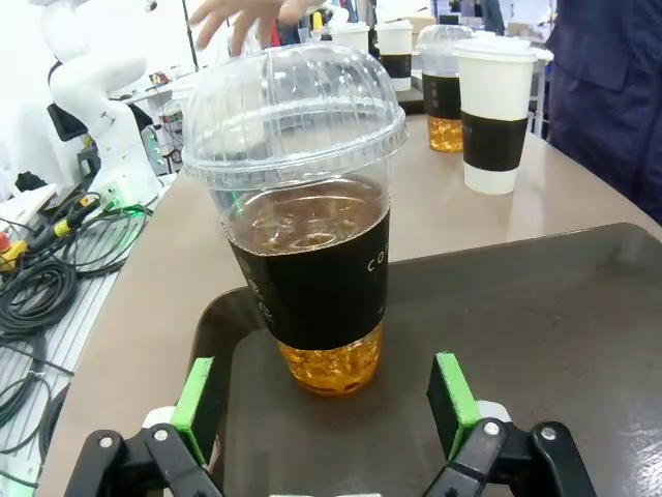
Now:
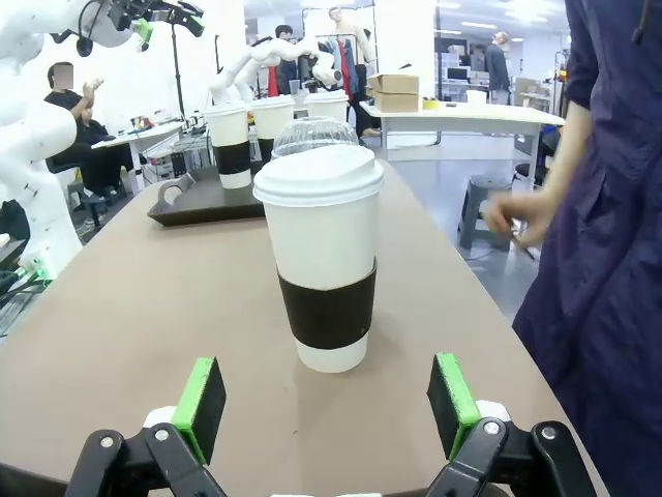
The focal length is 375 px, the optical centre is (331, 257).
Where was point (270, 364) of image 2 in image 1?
[452, 193]
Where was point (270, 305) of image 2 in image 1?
[423, 164]
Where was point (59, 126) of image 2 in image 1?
[130, 58]
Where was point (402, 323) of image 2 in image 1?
[526, 170]
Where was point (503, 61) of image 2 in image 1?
[497, 5]
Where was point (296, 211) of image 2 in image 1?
[500, 64]
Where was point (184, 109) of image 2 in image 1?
[198, 63]
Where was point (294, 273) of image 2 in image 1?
[488, 110]
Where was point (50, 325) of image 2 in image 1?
[203, 205]
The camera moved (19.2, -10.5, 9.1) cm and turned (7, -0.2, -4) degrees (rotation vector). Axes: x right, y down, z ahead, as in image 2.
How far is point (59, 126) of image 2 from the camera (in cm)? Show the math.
Match in image 1: (130, 58)
Lens distortion: too large to triangulate
Depth ~ 64.5 cm
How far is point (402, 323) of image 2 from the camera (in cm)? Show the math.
Match in image 1: (526, 170)
Lens distortion: too large to triangulate
Depth ~ 35.1 cm
